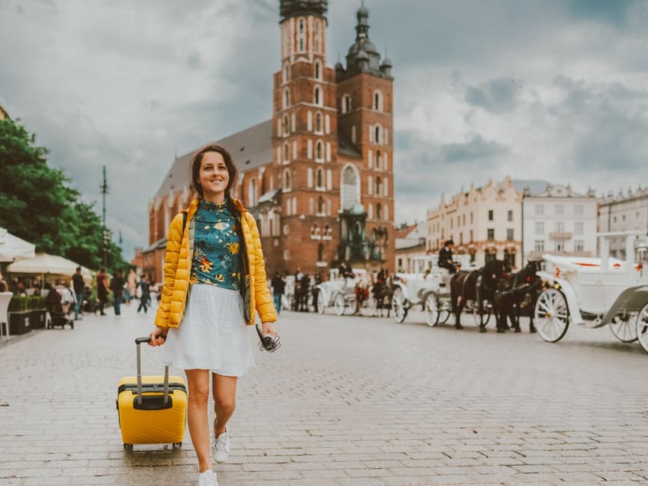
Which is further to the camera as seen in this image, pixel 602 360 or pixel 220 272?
pixel 602 360

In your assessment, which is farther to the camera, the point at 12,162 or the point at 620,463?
the point at 12,162

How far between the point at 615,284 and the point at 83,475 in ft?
32.1

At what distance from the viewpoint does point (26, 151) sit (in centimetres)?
2703

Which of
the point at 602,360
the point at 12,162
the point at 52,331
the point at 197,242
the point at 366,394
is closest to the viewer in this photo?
the point at 197,242

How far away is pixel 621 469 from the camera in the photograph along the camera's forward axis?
164 inches

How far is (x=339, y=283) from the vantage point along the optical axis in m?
28.9

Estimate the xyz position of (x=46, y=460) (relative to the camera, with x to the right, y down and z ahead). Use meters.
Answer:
(-1.69, 1.33, 4.46)

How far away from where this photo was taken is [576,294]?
12434mm

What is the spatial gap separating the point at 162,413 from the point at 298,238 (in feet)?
244

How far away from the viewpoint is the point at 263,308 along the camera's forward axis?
3.99 metres

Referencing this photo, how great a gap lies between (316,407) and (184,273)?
292 centimetres

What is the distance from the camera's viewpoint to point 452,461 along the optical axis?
439 cm

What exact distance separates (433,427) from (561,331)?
8401mm

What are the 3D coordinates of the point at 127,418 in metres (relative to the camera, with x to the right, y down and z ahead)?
(-1.22, 1.10, 4.54)

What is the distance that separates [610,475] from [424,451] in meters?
1.18

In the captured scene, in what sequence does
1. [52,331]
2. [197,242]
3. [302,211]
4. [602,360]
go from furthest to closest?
[302,211] → [52,331] → [602,360] → [197,242]

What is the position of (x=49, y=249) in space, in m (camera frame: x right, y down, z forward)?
(-10.52, 0.24, 28.00)

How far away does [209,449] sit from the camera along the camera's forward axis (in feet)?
12.7

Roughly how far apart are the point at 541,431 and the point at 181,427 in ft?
8.60

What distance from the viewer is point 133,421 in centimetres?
454

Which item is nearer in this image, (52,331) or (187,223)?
(187,223)

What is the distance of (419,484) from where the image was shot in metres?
3.88
